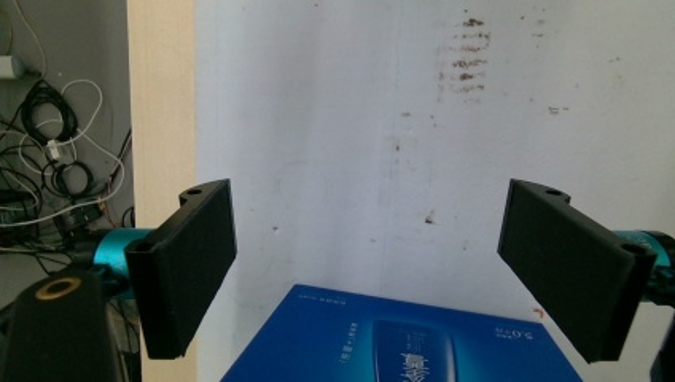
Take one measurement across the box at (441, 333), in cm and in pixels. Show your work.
True span ≈ 25.6 cm
Edges: (258, 333), (548, 333)
Apparent span = 548 - 258 = 290 px
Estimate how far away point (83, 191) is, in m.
1.169
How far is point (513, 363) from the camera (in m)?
0.264
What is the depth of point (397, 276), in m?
0.345
